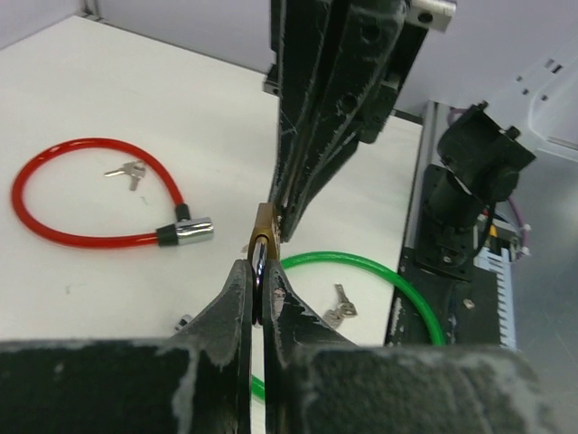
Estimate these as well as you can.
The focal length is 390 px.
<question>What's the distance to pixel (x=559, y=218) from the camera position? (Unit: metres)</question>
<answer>0.575 meters</answer>
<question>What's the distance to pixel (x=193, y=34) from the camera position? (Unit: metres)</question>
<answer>0.788 meters</answer>
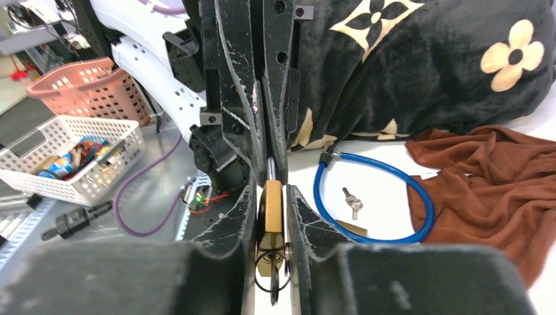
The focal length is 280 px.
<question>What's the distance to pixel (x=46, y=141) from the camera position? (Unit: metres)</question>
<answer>0.735 meters</answer>
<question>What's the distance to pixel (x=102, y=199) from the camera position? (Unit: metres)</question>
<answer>0.600 meters</answer>
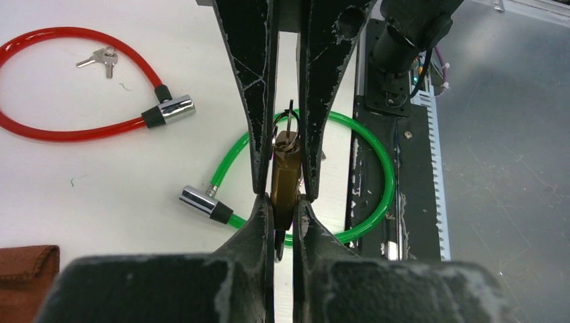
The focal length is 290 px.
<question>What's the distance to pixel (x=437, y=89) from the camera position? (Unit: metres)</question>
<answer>0.467 meters</answer>
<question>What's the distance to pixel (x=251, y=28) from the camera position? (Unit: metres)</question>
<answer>0.085 meters</answer>
